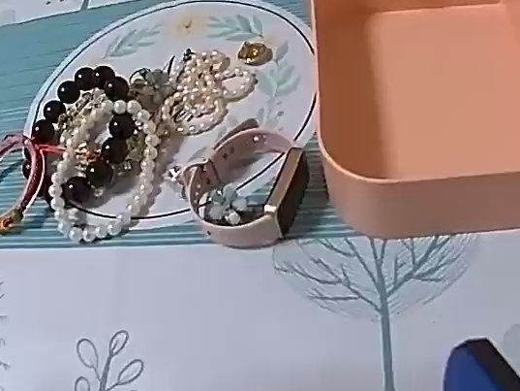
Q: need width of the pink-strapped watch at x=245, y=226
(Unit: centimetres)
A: The pink-strapped watch at x=245, y=226: about 6.4 centimetres.
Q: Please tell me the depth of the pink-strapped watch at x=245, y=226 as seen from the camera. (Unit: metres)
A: 0.276 metres, roughly.
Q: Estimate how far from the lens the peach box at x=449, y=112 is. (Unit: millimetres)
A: Approximately 307 millimetres.
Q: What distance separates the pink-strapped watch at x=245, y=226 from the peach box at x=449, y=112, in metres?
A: Close to 0.134 metres.
